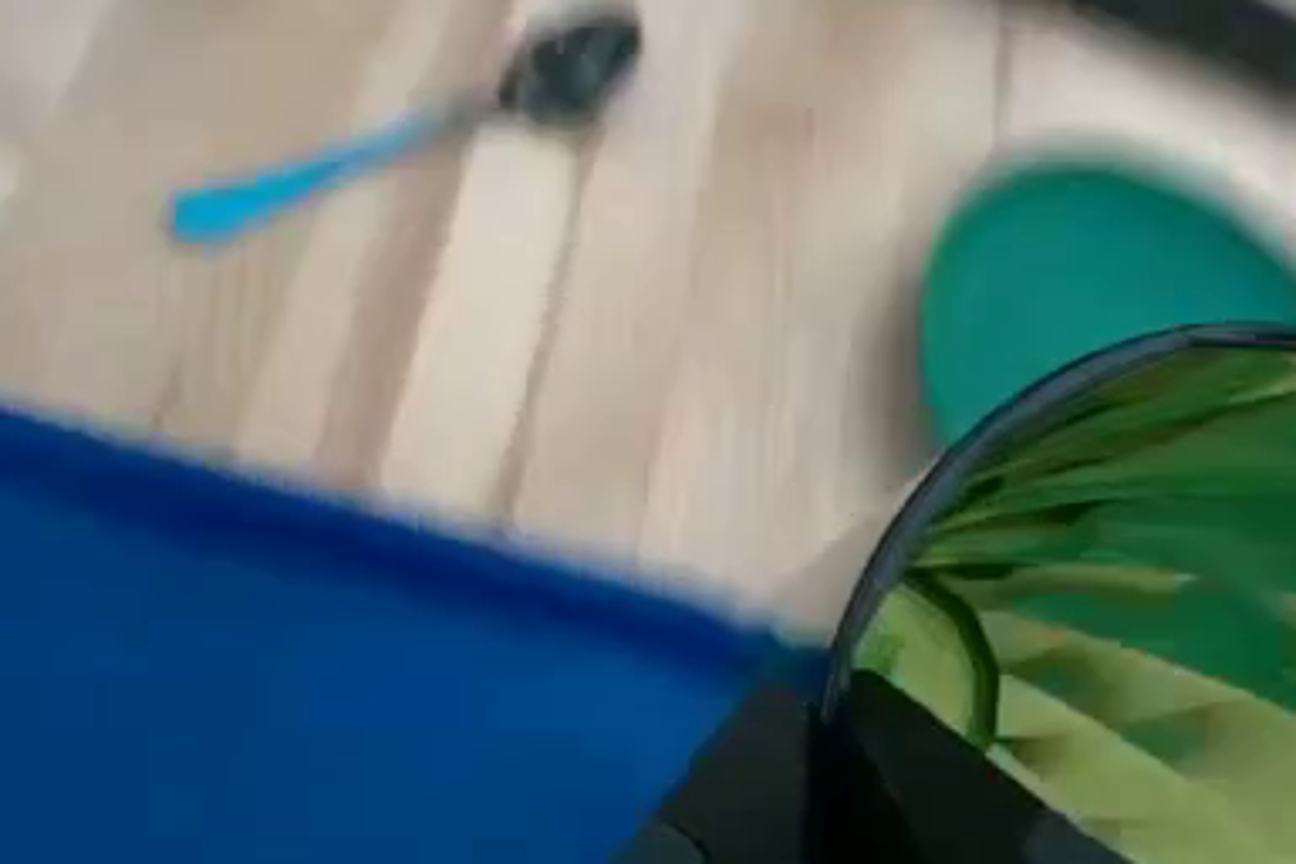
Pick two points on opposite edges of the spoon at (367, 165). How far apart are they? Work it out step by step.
Physical size ≈ 18.6 cm
Endpoints: (204, 241), (639, 40)
Apparent size = sqrt((639 - 204)^2 + (241 - 40)^2) = 479 px
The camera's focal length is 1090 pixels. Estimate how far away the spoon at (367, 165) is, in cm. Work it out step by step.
Distance = focal length * physical size / apparent size = 1090 * 18.6 / 479 = 42.3 cm
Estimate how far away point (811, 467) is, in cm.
41.8
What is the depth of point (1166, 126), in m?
0.567
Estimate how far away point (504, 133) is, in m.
0.432
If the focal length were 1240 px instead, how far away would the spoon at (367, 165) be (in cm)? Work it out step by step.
Distance = focal length * physical size / apparent size = 1240 * 18.6 / 479 = 48.2 cm
